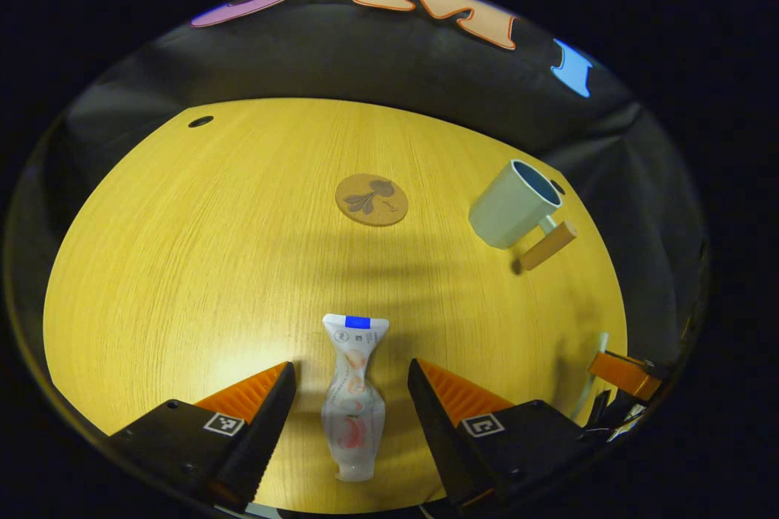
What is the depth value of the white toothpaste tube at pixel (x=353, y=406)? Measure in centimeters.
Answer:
14.2 centimeters
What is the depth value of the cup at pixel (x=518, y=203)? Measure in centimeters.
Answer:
19.5 centimeters
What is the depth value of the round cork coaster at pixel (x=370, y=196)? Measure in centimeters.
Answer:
26.7 centimeters
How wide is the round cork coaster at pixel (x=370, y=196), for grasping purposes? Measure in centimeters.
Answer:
8.7 centimeters
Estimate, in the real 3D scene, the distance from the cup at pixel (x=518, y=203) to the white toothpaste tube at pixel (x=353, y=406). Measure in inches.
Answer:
10.2 inches
